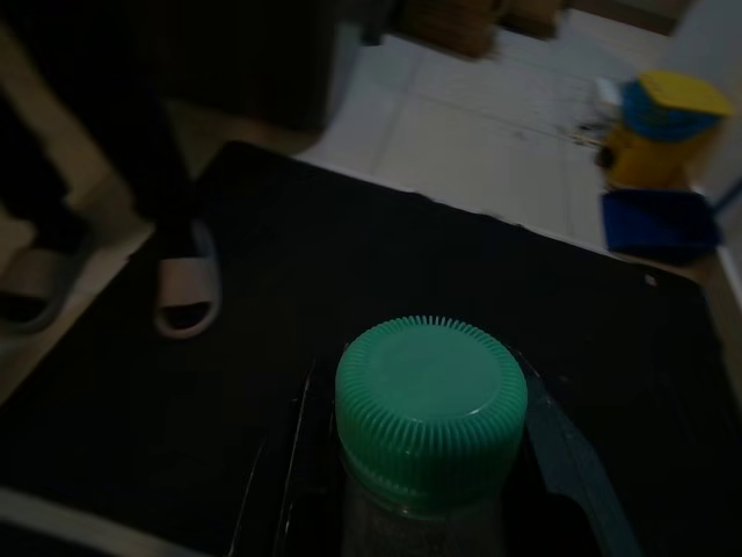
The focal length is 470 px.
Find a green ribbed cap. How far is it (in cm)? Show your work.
Location: (431, 397)
Edge pixels: (431, 317), (431, 512)
Apparent span = 512 - 317 = 195 px
Real span ≈ 2.9 cm
Depth = focal length × real span / apparent span = 470 × 2.9 / 195 = 7.0 cm
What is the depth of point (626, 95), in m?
1.376
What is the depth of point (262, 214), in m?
1.066
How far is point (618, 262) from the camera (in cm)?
116.8
